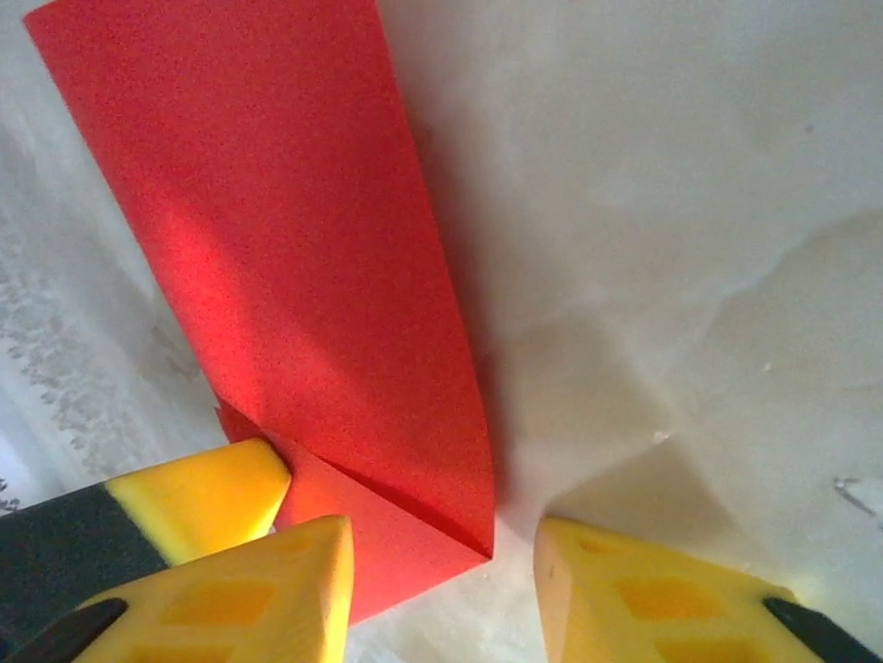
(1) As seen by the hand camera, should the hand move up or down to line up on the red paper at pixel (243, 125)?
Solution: up
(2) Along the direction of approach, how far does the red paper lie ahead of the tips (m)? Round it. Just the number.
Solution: 0.02
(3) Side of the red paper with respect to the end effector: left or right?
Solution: left
